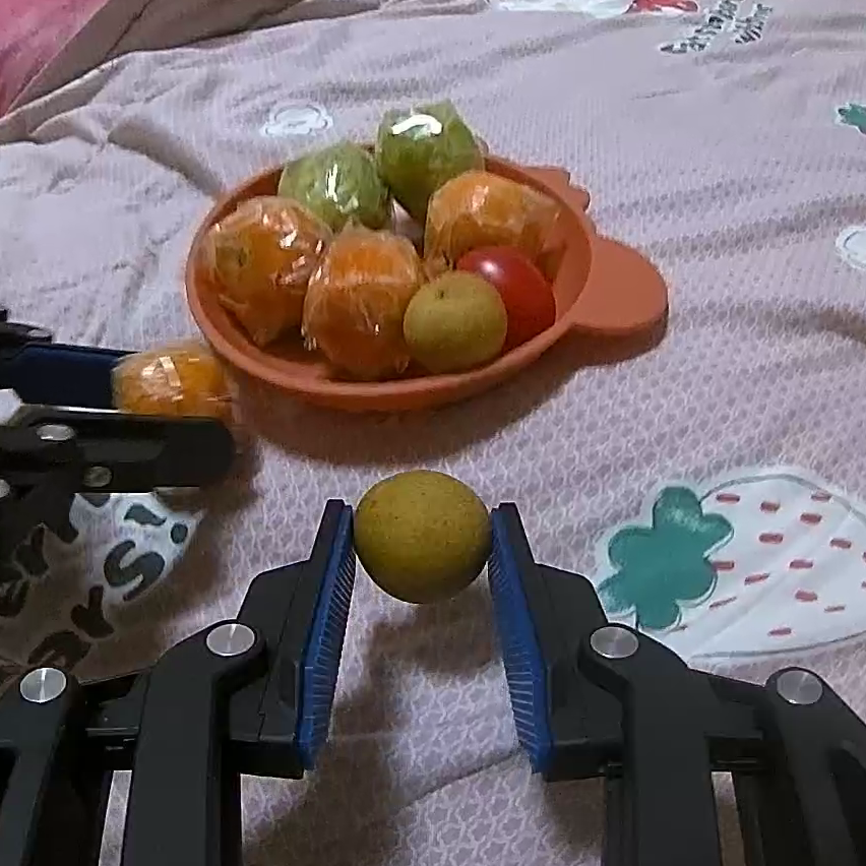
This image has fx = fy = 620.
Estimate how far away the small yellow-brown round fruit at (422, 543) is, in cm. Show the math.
Actual size ≈ 2.6 cm
Edge pixels: (422, 470), (422, 604)
Apparent size = 604 − 470 = 134 px
Distance from the camera = focal length × actual size / apparent size = 620 × 2.6 / 134 = 12.0 cm
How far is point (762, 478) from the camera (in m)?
0.136
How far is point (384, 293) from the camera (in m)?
0.161
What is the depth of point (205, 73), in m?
0.331
